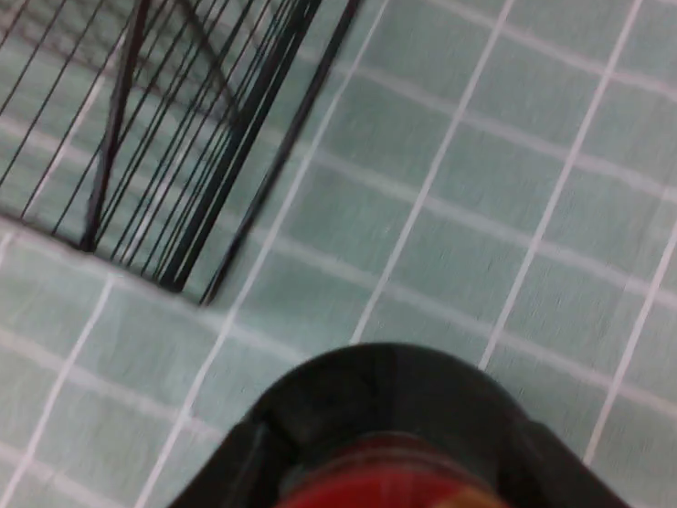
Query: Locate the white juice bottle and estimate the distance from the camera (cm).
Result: can't see any white juice bottle
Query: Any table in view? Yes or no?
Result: yes
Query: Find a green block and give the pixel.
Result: no green block in view
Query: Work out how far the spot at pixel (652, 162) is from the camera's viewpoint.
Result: ~34.5 centimetres
